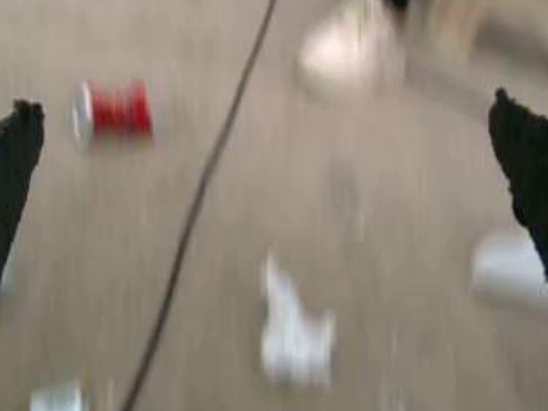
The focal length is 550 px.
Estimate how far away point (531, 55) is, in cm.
141.3
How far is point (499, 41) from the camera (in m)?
1.42
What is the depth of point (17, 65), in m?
0.87
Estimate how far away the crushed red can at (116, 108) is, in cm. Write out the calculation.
True span ≈ 10.8 cm
Edges: (72, 114), (149, 105)
Apparent span = sqrt((149 - 72)^2 + (114 - 105)^2) = 78 px
Distance = focal length * true span / apparent span = 550 * 10.8 / 78 = 76.2 cm
